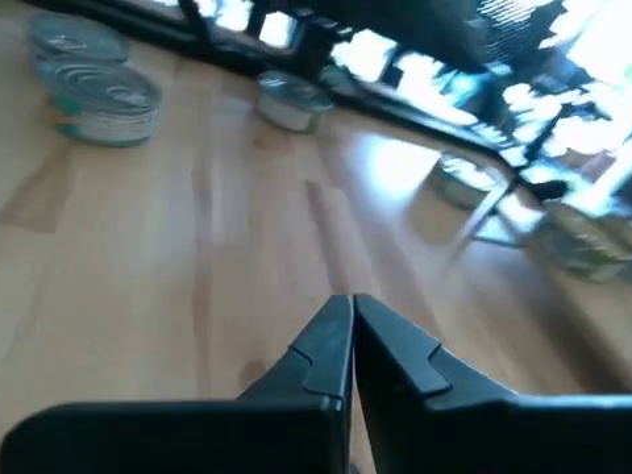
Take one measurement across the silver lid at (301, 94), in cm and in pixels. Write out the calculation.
Real size ≈ 9.1 cm
Edge pixels: (260, 76), (331, 107)
Size in the image = √((331 - 260)² + (107 - 76)²) = 77 px
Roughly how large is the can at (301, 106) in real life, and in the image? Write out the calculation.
Real size ≈ 7.8 cm
Edge pixels: (261, 91), (325, 116)
Size in the image = √((325 - 261)² + (116 - 91)²) = 69 px
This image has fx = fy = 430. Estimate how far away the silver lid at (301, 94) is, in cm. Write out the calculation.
Distance = focal length × real size / size in the image = 430 × 9.1 / 77 = 50.8 cm
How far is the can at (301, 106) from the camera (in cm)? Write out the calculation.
Distance = focal length × real size / size in the image = 430 × 7.8 / 69 = 48.6 cm
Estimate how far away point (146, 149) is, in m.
0.353
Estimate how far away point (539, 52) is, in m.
2.351
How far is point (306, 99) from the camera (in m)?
0.498
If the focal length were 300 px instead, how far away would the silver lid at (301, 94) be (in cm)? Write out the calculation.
Distance = focal length × real size / size in the image = 300 × 9.1 / 77 = 35.5 cm
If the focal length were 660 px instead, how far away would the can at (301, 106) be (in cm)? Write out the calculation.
Distance = focal length × real size / size in the image = 660 × 7.8 / 69 = 74.6 cm
